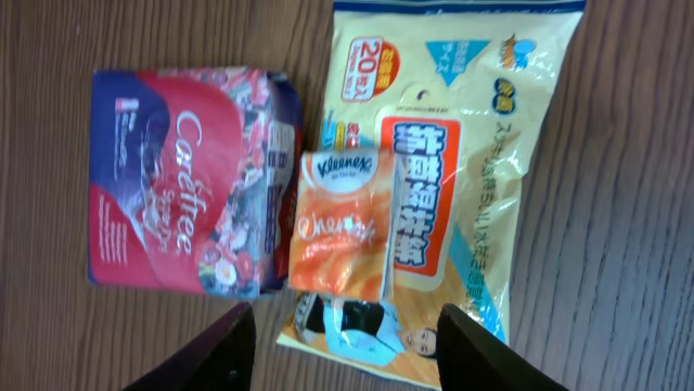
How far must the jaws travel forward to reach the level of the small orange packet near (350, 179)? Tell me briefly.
That'd be 3.9 inches.

